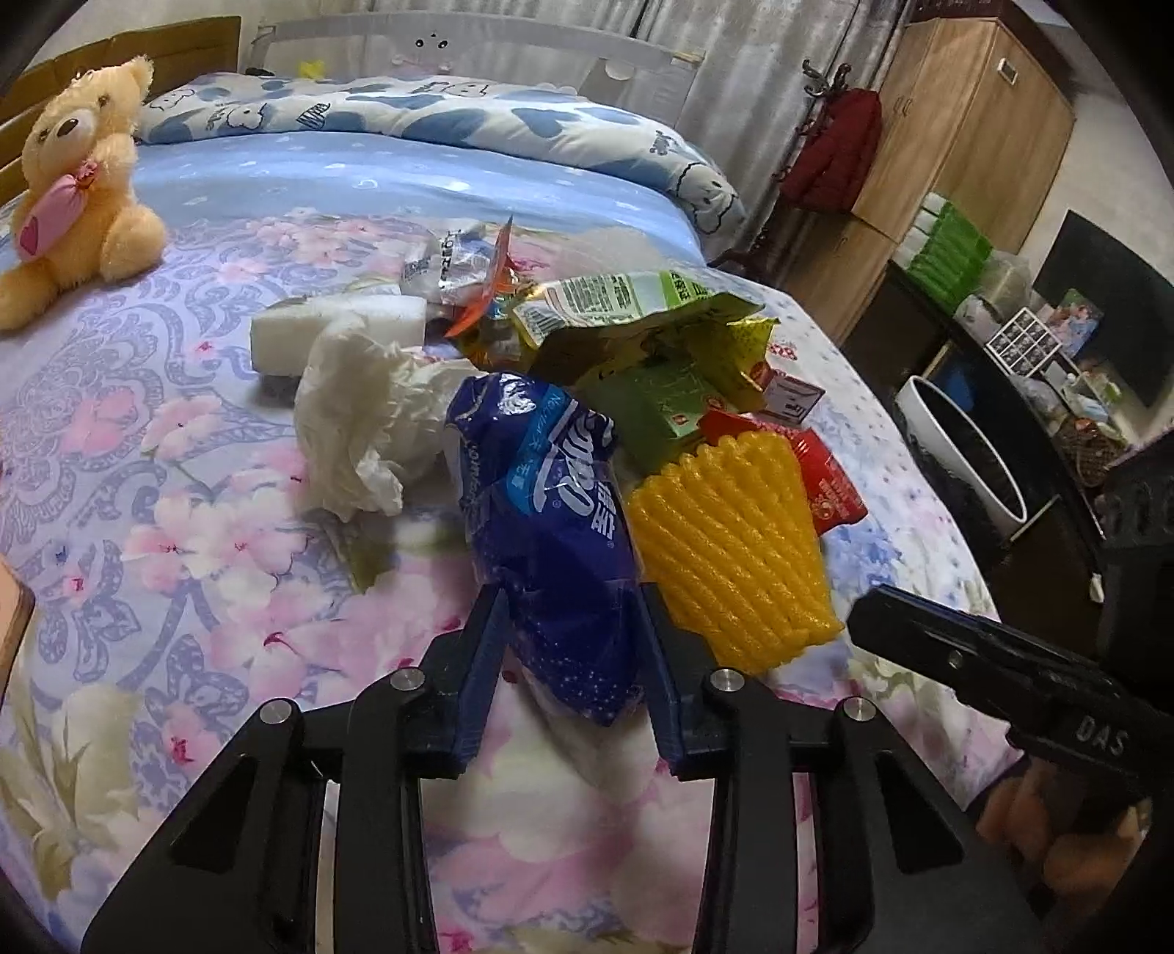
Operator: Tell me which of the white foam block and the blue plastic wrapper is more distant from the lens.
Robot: white foam block
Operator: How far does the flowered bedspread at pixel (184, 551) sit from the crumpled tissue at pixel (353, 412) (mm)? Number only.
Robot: 87
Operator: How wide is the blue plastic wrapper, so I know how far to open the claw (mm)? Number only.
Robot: 42
